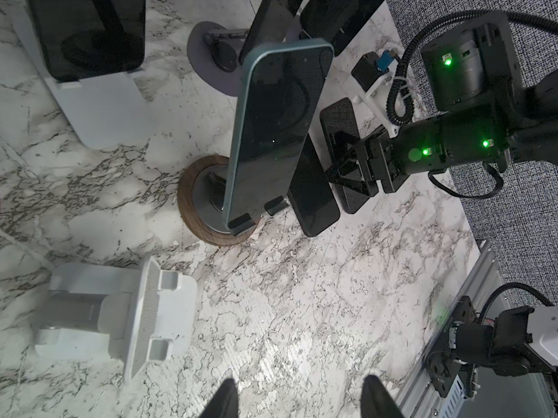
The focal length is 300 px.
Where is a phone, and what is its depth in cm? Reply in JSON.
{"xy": [285, 68], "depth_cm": 17.4}
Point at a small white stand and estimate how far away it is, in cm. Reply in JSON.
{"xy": [112, 313], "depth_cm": 17.5}
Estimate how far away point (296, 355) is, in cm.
35.1
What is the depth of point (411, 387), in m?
0.467
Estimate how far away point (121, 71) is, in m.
0.252
